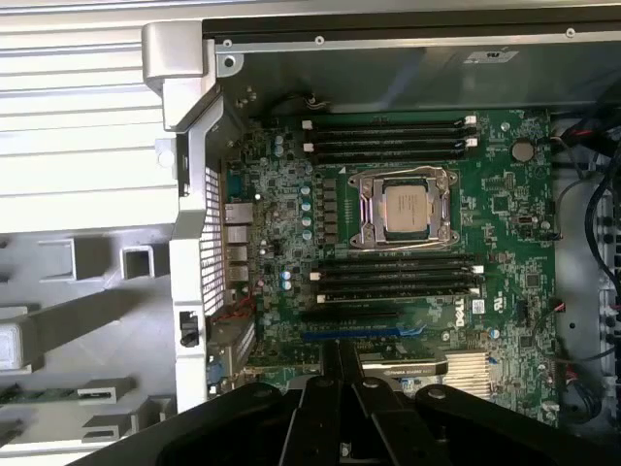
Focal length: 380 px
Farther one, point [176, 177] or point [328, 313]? Point [328, 313].
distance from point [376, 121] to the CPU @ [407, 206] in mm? Roughly 84 mm.
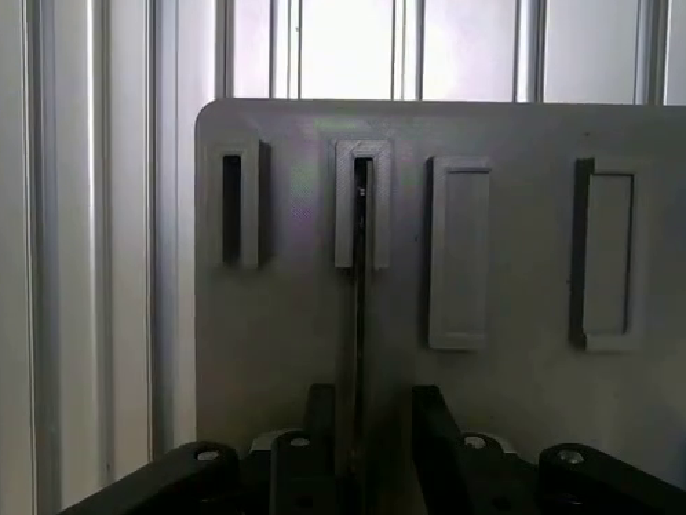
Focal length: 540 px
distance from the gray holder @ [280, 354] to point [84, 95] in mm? Roughly 105 mm.
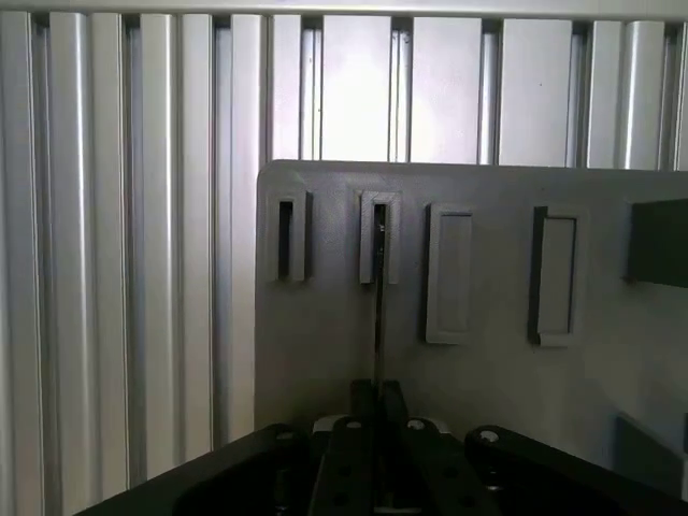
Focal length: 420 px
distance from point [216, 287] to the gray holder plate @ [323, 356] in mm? Roughly 58 mm.
